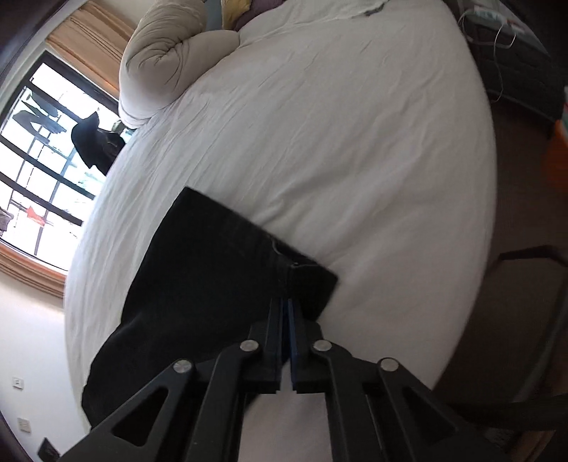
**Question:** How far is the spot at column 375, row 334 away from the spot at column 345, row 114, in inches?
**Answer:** About 6.9 in

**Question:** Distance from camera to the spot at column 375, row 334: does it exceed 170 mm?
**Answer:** No

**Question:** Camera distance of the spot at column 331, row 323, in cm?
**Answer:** About 11.3 cm

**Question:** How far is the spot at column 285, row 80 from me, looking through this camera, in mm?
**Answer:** About 249 mm

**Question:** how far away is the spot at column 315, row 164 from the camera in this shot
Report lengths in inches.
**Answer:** About 6.3 in

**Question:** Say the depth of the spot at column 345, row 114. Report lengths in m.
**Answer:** About 0.164 m

